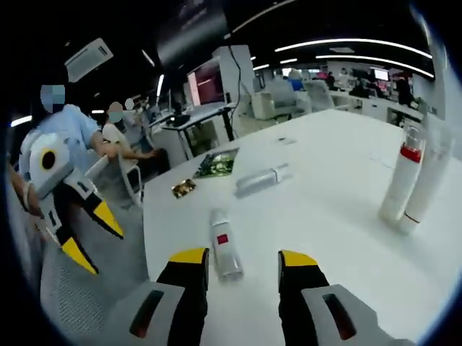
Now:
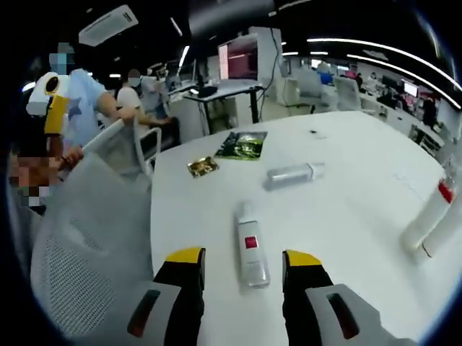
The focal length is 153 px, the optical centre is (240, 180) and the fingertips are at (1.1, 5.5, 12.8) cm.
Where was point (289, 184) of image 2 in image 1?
[258, 189]
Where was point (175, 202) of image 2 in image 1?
[163, 220]
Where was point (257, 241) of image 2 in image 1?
[229, 237]
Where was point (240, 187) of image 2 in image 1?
[215, 199]
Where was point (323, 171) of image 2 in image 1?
[288, 172]
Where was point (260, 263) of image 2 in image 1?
[231, 254]
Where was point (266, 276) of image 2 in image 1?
[238, 265]
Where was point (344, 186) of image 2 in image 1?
[312, 180]
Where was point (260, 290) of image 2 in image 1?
[234, 277]
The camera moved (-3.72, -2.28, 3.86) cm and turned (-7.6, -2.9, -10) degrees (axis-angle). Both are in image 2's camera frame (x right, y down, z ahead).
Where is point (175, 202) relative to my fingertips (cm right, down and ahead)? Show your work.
In image 1: (163, 220)
Lens distortion: too large to triangulate
Depth ≈ 26.6 cm
Right of the camera ≈ -12.3 cm
Down from the camera ≈ 4.0 cm
Offset = (right, down, depth) - fingertips = (-12.3, 4.0, 26.6) - (1.1, 5.5, 12.8) = (-13.4, -1.5, 13.8) cm
Between the fingers? no
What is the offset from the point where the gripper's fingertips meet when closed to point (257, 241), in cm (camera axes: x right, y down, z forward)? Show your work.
In image 1: (229, 237)
Lens distortion: too large to triangulate
Depth ≈ 16.6 cm
Right of the camera ≈ 2.0 cm
Down from the camera ≈ 7.0 cm
Offset = (right, down, depth) - fingertips = (2.0, 7.0, 16.6) - (1.1, 5.5, 12.8) = (0.9, 1.5, 3.8) cm
Between the fingers? no
